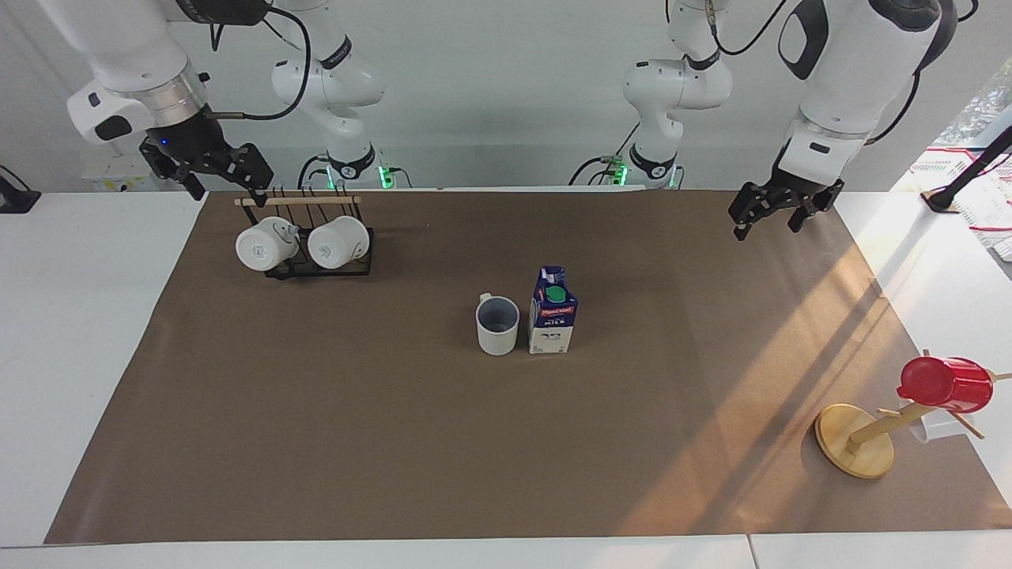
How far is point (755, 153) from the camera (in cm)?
199.1
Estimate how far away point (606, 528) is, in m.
0.792
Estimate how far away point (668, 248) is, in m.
1.139
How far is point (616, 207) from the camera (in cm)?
122.3
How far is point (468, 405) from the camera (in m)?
0.910
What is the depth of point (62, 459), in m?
0.839
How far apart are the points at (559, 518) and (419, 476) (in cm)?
24.6
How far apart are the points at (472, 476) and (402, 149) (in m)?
1.409
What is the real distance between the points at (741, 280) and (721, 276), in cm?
4.4
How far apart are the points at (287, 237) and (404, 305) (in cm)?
26.9
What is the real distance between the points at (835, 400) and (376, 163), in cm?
120.0
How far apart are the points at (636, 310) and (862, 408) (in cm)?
45.1
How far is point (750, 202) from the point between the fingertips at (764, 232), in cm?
11.1
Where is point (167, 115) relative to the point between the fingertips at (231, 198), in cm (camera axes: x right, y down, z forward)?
3.1, -5.8, -17.6
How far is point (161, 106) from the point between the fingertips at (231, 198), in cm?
19.9
